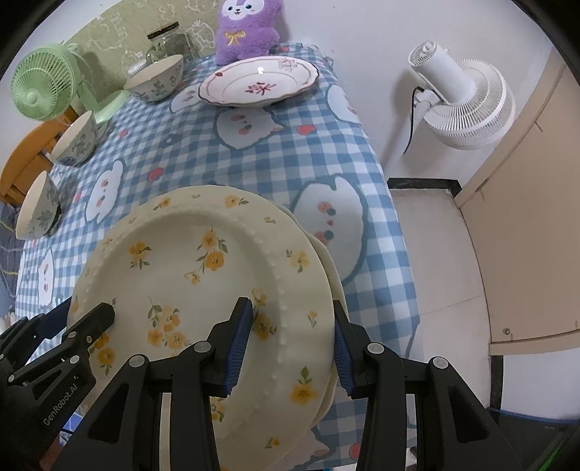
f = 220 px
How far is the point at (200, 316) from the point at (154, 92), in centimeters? 38.4
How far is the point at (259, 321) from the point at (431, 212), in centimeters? 118.8
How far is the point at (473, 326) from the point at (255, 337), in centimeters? 118.7
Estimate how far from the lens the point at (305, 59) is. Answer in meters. 0.319
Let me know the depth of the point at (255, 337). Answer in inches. 4.5
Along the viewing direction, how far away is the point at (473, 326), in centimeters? 76.8
